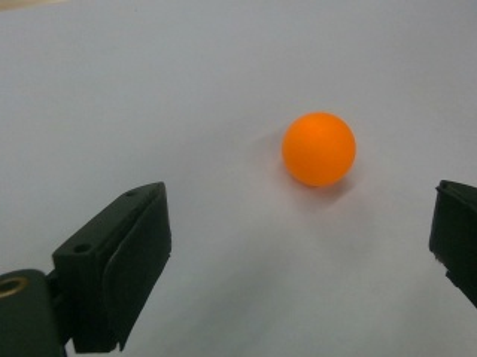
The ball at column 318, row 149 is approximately 3.8 cm in width.
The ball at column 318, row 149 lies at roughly 16.1 cm from the camera.
